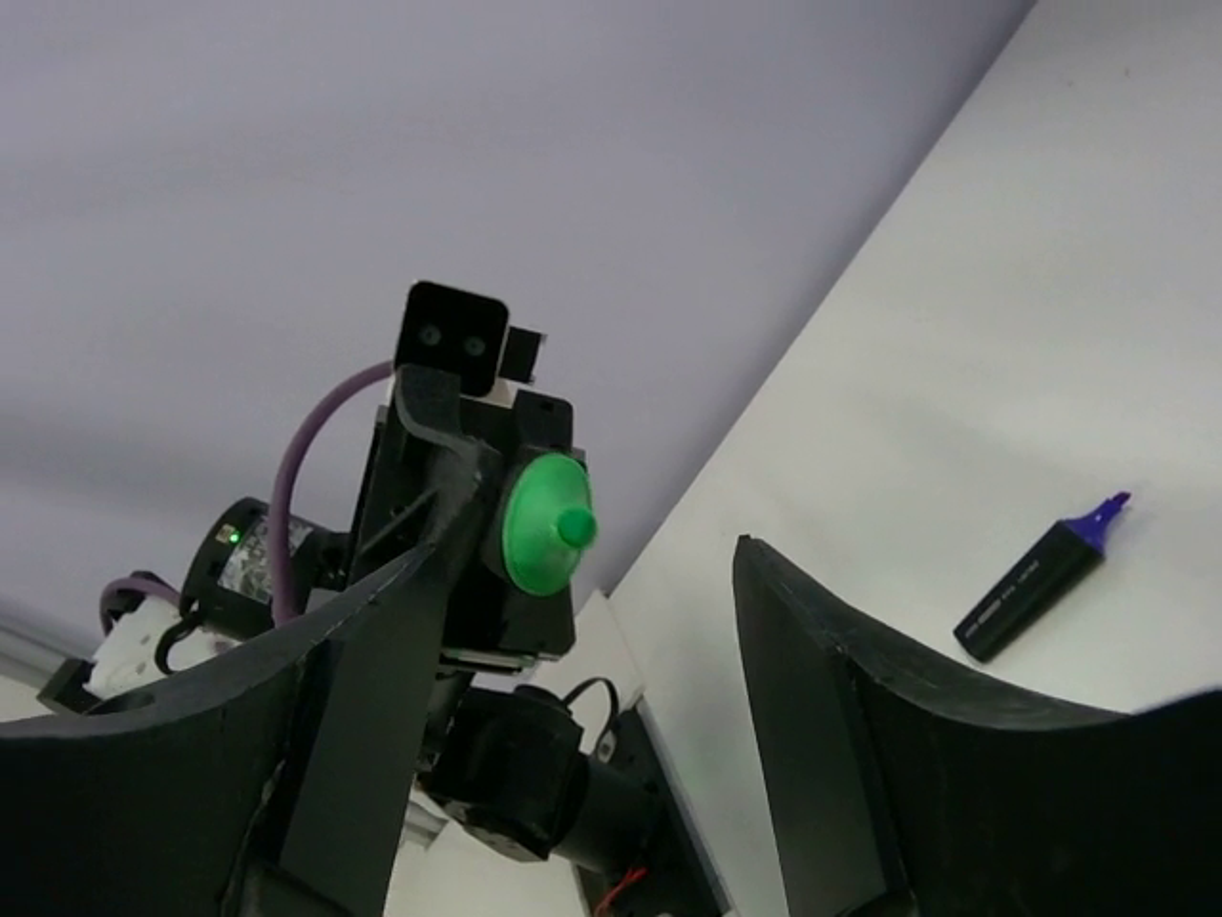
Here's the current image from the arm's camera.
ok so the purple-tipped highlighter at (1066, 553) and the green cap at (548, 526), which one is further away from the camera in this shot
purple-tipped highlighter
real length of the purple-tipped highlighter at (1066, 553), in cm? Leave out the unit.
9.9
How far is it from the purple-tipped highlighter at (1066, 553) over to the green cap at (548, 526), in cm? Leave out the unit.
29.1
